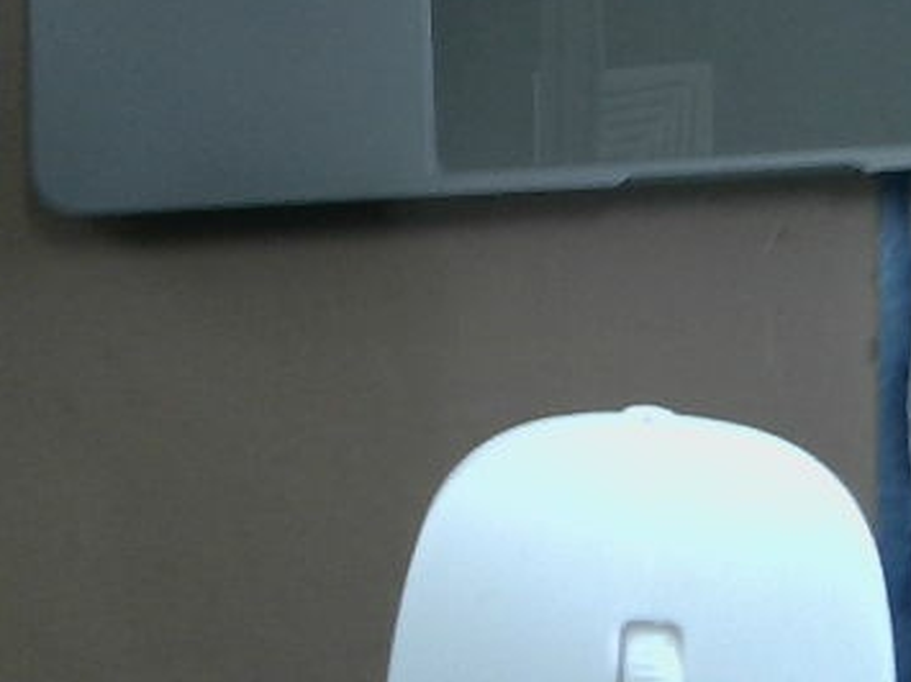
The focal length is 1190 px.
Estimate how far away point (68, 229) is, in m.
0.260
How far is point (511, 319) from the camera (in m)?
0.266
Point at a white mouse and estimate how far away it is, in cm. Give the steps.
Location: (647, 616)
Endpoints: (401, 607), (886, 607)
Span in the image = 886 - 401 = 485 px
Physical span: about 5.2 cm
Distance = focal length * physical span / span in the image = 1190 * 5.2 / 485 = 12.8 cm
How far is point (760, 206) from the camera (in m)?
0.271
